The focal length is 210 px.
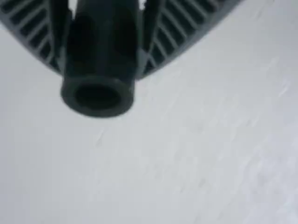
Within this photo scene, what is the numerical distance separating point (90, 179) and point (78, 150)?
4.1 centimetres

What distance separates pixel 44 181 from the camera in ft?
0.85

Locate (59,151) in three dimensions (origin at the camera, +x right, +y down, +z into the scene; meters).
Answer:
(-0.102, 0.050, 0.248)

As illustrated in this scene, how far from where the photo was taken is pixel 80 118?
23.9cm

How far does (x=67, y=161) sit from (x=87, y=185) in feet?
0.13

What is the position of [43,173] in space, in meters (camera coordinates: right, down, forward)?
(-0.124, 0.077, 0.255)

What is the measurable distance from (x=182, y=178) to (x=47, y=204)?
6.80 inches

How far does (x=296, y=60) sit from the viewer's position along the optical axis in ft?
0.76

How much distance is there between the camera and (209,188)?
0.889 ft

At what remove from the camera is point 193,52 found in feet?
0.74

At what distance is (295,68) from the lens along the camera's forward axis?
0.23m

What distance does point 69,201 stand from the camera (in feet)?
0.88

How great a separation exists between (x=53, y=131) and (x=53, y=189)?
7.7 cm

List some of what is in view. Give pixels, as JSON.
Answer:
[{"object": "dark sleeve", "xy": [99, 89]}]

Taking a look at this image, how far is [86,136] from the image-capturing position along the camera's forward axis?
24.5cm
